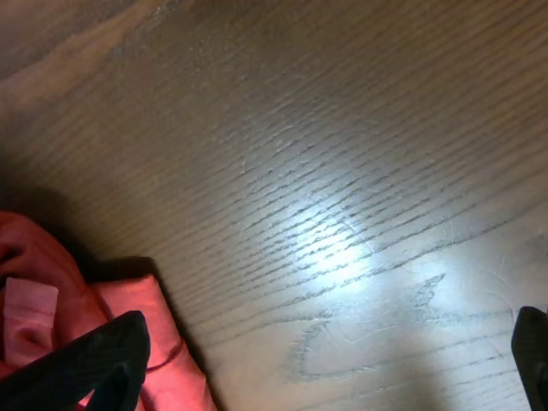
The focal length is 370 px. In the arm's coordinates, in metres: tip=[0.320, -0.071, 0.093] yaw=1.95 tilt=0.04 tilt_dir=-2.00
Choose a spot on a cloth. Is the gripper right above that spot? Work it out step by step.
Cloth: at (48, 307)
Spot straight below the gripper: (334, 192)
Offset right in the image ≈ -0.149 m
Offset up in the image ≈ -0.056 m
Image right, in the arm's axes = (cos(yaw), sin(yaw)) = (cos(1.95), sin(1.95)) = (-0.370, 0.929)
Image up, in the arm's axes = (-sin(yaw), cos(yaw)) = (-0.929, -0.370)
Move = offset right · image right + offset up · image up = -0.149 · (-0.370, 0.929) + (-0.056) · (-0.929, -0.370) = (0.107, -0.118) m
Goal = tip + move = (0.320, -0.071) + (0.107, -0.118) = (0.427, -0.189) m
Distance to move = √(0.107² + (-0.118)²) = 0.159 m
Lined up (within 0.02 m)? 0.159 ≥ 0.02, so no
